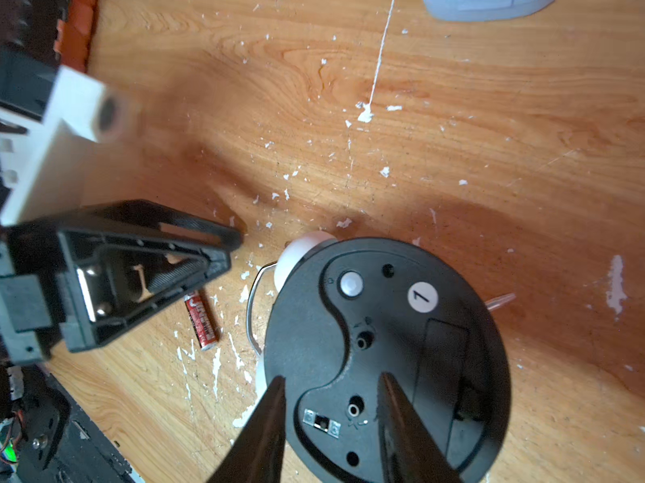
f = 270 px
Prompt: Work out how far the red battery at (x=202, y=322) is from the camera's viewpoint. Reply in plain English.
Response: Maybe 9.0in.

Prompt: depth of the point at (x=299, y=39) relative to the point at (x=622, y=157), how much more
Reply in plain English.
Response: 3.4in farther.

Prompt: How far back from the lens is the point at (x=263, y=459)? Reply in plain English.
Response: I'd say 2.7in.

